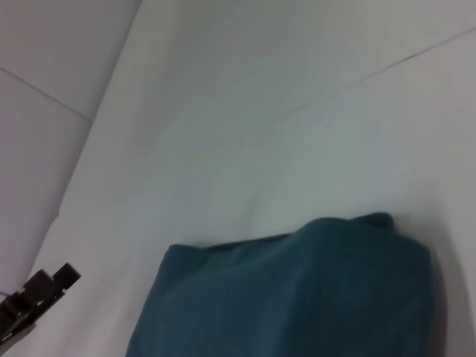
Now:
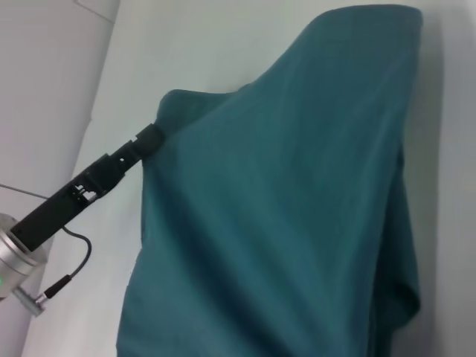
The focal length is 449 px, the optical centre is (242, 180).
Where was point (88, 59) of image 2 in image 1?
[62, 153]
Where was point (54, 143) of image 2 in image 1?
[16, 236]
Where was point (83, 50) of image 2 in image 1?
[59, 145]
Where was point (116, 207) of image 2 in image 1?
[75, 321]
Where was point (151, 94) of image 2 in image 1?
[124, 205]
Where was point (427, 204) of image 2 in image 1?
out of view
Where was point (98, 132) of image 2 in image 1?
[64, 230]
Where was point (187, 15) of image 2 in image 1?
[167, 137]
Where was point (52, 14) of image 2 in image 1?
[33, 109]
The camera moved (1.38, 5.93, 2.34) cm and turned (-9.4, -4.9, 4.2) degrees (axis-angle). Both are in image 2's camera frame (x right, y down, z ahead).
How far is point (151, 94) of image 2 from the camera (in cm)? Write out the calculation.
Same point in image 1: (124, 205)
Lens distortion: small
Corrected for the turn = (124, 205) rotated by (9.4, 4.9, -4.2) degrees = (163, 138)
Disparity in y = 138 - 94 = 44 px
Pixels from centre = 138 - 180 = -42 px
Depth = (focal length * move down - pixels from centre * move ahead) / disparity = (449 * 5.93 - (-42) * 2.34) / 44 = (2662.57 - (-98.28)) / 44 = 2760.85 / 44 = 62.7 cm
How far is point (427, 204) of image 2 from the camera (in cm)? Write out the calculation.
Same point in image 1: out of view, so can't triangulate
Depth by eye: about 22.9 cm
